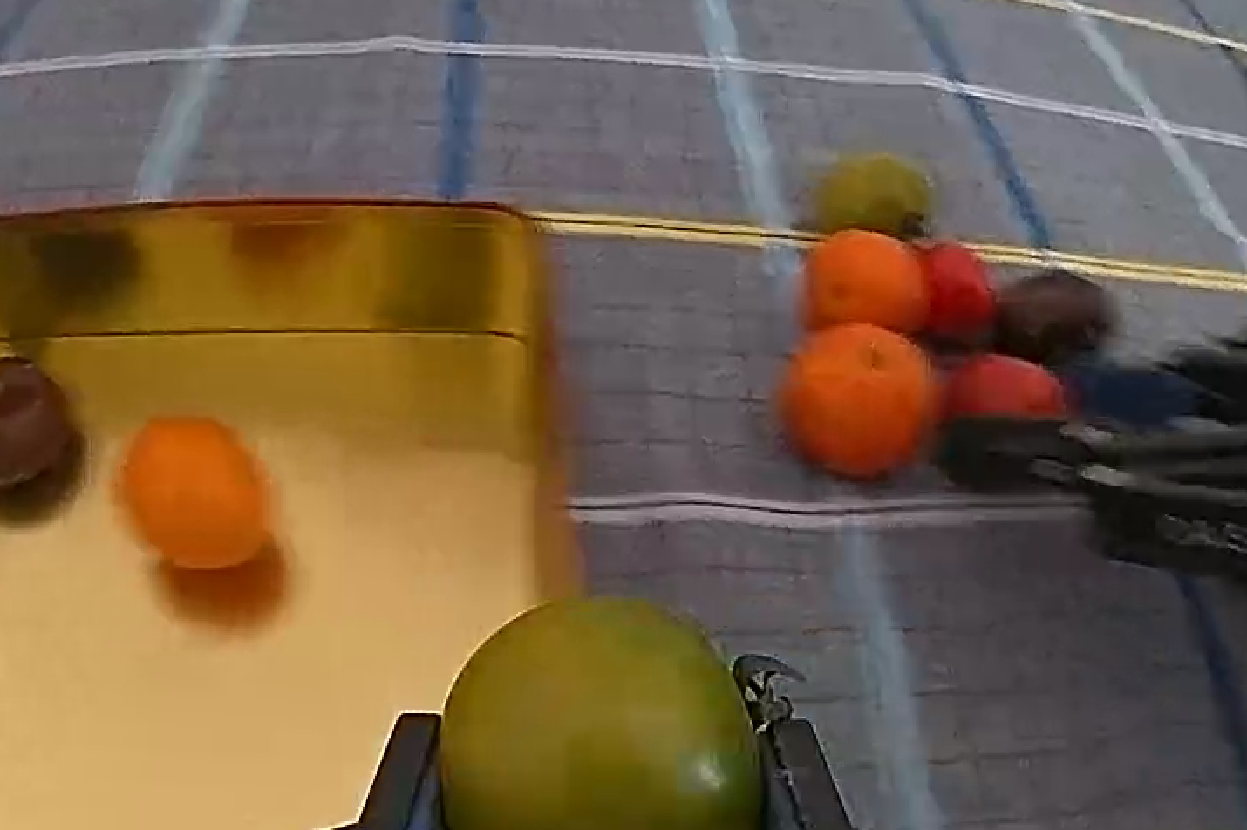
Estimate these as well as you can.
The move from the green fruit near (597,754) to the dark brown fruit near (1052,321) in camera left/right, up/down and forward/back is 5.3 in to the right, 2.9 in up and 7.4 in forward.
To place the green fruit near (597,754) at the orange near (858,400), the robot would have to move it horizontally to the right in the image.
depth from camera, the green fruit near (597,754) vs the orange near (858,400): closer
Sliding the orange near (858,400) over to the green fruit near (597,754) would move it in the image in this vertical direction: down.
